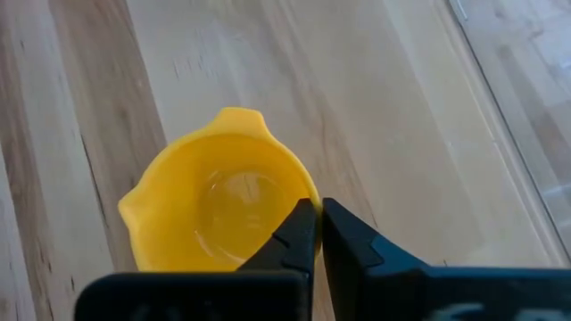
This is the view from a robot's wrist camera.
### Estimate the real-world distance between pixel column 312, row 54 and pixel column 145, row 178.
I get 4.1in.

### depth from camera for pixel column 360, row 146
About 5.8in from the camera.

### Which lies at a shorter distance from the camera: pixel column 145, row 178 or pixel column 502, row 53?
Pixel column 145, row 178 is the nearer one.

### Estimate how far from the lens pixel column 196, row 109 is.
6.1in from the camera.

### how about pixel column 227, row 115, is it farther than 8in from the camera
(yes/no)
No.

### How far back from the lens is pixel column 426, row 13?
Close to 6.1in.

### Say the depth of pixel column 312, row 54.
Approximately 6.1in.

